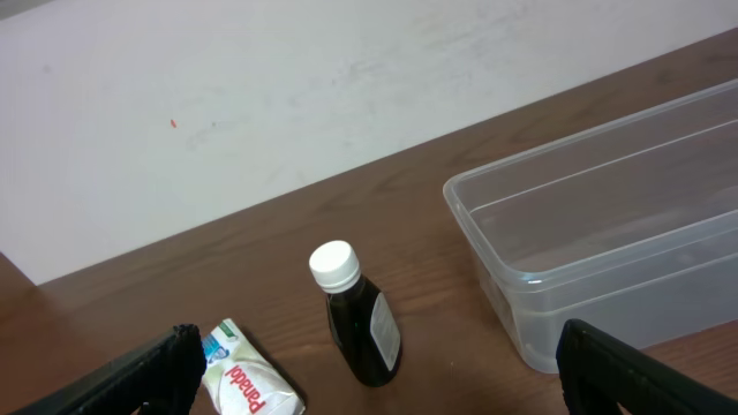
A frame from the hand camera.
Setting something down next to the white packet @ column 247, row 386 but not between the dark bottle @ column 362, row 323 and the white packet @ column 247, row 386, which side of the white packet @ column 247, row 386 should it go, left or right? left
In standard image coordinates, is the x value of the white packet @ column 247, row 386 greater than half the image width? no
